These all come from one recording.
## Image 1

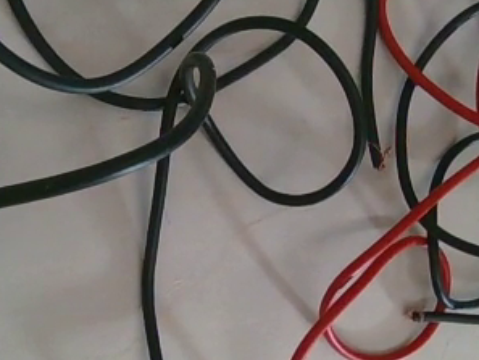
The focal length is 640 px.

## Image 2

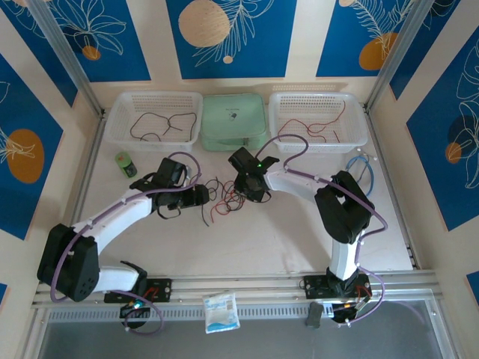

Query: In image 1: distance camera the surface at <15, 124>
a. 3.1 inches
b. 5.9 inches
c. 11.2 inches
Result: b
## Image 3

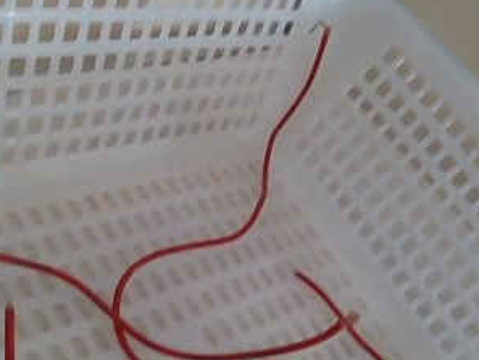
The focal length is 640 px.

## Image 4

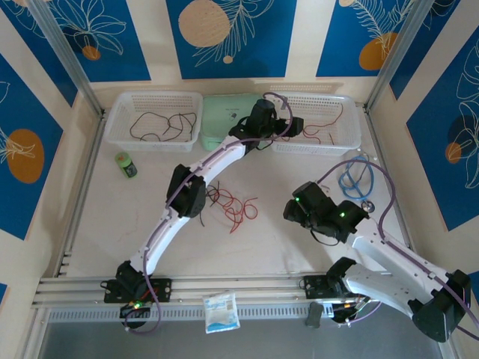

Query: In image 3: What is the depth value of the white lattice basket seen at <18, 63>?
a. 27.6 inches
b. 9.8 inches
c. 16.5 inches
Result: b
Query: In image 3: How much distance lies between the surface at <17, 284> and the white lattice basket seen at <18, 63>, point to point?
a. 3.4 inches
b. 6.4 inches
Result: a
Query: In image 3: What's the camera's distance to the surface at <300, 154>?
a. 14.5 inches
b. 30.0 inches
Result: a
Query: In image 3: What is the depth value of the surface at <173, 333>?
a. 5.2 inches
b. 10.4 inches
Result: b
